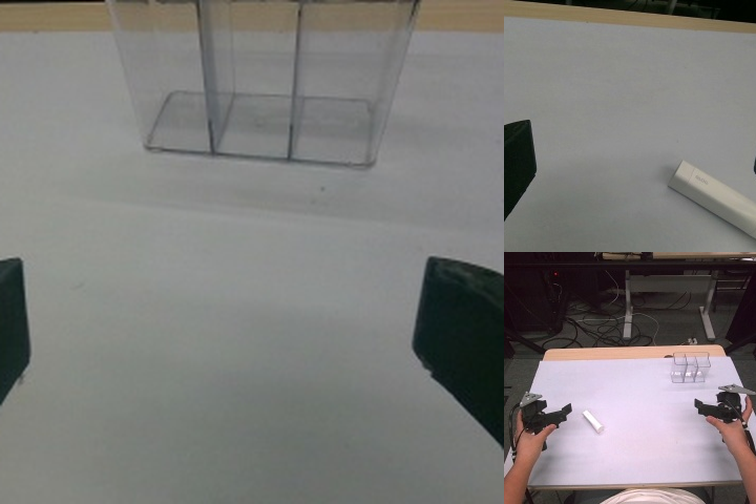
Tell me the distance from the viewpoint to the organizer at (x=259, y=84).
Answer:
9.0 inches from the camera.
Depth-wise, the spot at (x=83, y=57) or the spot at (x=393, y=124): which comes first?
Answer:
The spot at (x=393, y=124), by the look of it.
Say whether the spot at (x=148, y=166) is located less than 23 inches from the camera that shot this.
Answer:
Yep.
Which one is more in the foreground, the spot at (x=80, y=376) or the spot at (x=330, y=252)?
Answer:
It looks like the spot at (x=80, y=376) is nearer.
Estimate the camera's range to the spot at (x=395, y=372).
Answer:
Its depth is about 7.2 inches.
